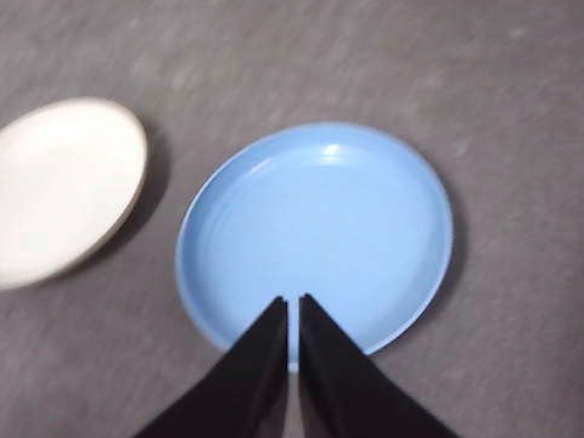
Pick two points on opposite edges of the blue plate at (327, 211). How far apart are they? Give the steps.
True size: about 19.9 cm
Edges: (177, 274), (450, 213)
Size in the image = sqrt((450 - 177)^2 + (274 - 213)^2) = 280 px
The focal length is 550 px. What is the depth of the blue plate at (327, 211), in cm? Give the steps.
Depth = focal length * true size / size in the image = 550 * 19.9 / 280 = 39.1 cm
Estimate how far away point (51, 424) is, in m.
0.382
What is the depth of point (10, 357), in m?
0.422
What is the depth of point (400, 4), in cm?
54.6
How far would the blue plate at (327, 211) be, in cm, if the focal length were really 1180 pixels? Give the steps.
Depth = focal length * true size / size in the image = 1180 * 19.9 / 280 = 83.9 cm
